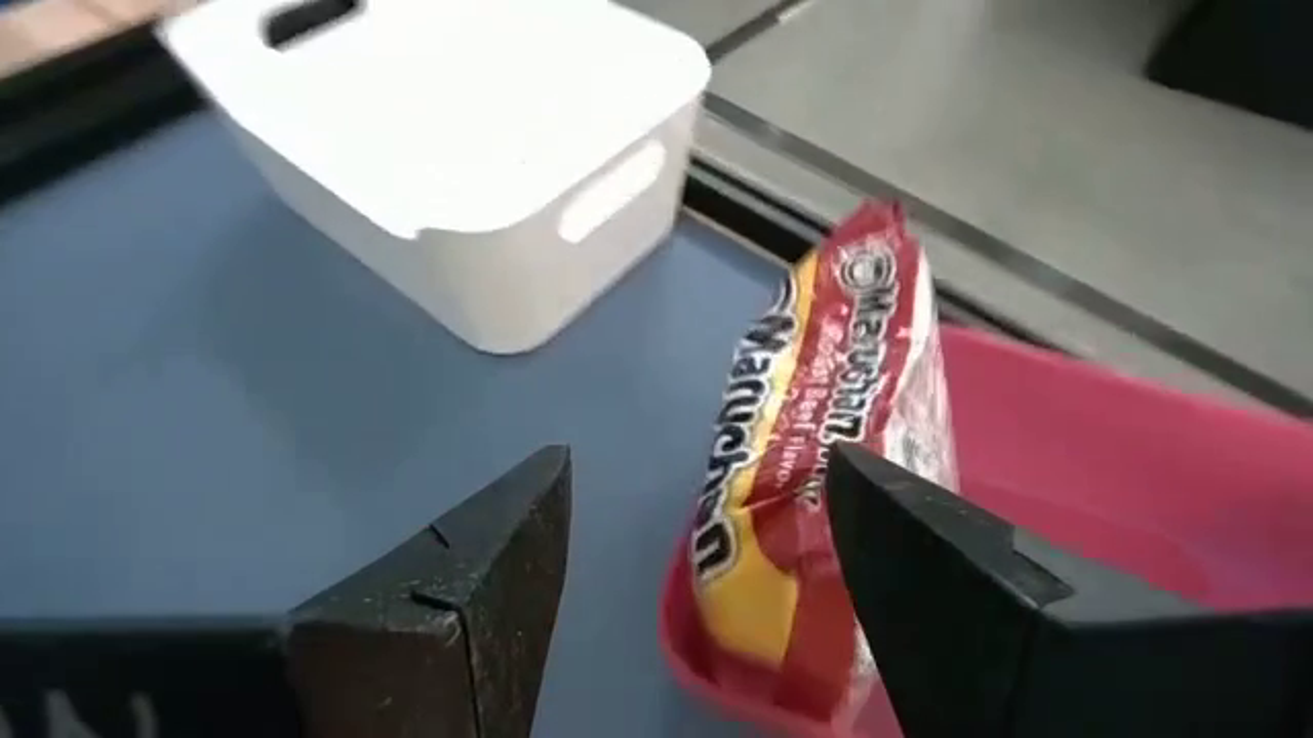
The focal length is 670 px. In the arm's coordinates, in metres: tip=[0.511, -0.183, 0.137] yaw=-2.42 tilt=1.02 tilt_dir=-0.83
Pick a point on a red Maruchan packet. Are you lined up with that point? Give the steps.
Red Maruchan packet: pixel (809, 443)
Spot straight below the gripper: (703, 584)
Error right in the picture ≈ 0.025 m
Error up in the picture ≈ 0.026 m
Picture right, in the arm's axes = (cos(yaw), sin(yaw)) = (cos(-2.42), sin(-2.42)) = (-0.751, -0.661)
Picture up, in the arm's axes = (-sin(yaw), cos(yaw)) = (0.661, -0.751)
Move = error right * picture right + error up * picture up = 0.025 * (-0.751, -0.661) + 0.026 * (0.661, -0.751) = (-0.002, -0.036) m
Target = tip + move = (0.511, -0.183) + (-0.002, -0.036) = (0.509, -0.219) m
Length of the move = sqrt((-0.002)^2 + (-0.036)^2) = 0.036 m
Lined up (within 0.02 m)? 0.036 >= 0.02, so no
